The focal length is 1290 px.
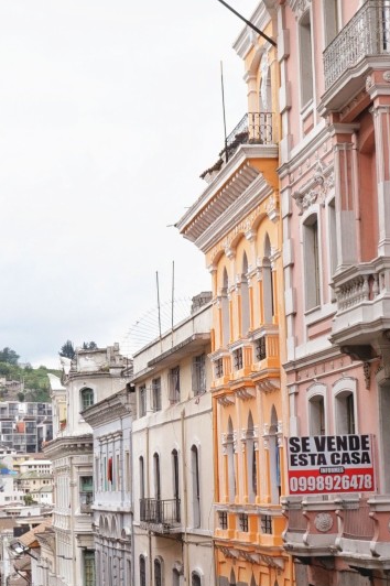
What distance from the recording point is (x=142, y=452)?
4460cm

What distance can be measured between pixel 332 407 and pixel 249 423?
6560 millimetres

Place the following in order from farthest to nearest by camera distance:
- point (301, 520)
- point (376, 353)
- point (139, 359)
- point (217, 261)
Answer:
point (139, 359)
point (217, 261)
point (301, 520)
point (376, 353)

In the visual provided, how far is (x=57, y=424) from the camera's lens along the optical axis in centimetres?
7519

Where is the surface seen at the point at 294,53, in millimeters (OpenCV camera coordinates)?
(1924, -4612, 25218)

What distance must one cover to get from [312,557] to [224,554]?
903cm

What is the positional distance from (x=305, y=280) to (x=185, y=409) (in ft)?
42.4

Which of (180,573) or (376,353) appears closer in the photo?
(376,353)

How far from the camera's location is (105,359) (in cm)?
6371

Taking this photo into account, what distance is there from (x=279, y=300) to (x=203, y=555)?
10.5 m

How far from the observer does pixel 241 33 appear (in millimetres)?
29027

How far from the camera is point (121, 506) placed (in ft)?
162

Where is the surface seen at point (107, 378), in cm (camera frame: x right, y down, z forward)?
(-422, 411, 6212)

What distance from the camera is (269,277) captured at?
27.5 metres

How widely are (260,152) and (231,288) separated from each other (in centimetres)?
533

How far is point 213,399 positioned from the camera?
32.6 m

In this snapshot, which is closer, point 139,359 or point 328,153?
point 328,153

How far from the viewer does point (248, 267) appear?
2908 cm

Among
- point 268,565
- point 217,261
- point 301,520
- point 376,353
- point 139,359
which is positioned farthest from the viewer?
point 139,359

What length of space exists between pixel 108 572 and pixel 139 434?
10734 mm

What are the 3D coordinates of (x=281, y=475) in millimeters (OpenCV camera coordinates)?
(1792, 3773, 26571)

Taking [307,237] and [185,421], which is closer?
[307,237]

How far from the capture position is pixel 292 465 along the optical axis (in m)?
19.4
